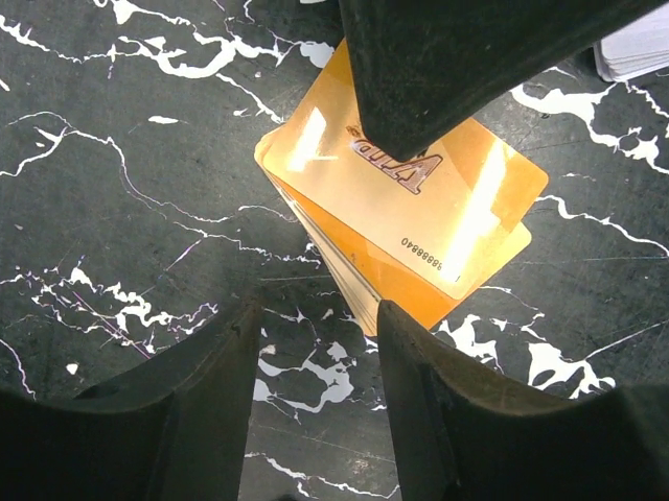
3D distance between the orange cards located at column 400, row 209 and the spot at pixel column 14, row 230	143 millimetres
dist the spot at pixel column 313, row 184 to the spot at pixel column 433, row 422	98 millimetres
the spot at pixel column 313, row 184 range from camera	155 millimetres
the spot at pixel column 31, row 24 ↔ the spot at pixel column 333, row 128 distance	114 millimetres
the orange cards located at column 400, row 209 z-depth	157 millimetres
